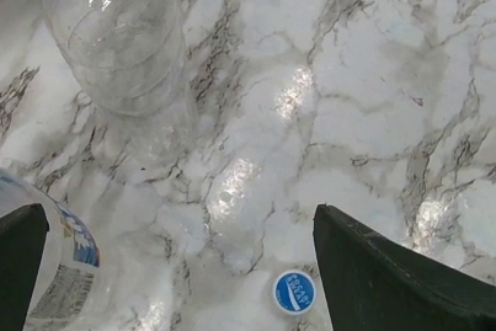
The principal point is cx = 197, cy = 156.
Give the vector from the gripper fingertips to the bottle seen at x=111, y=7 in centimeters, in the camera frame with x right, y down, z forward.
[-3.1, -8.2, 5.6]
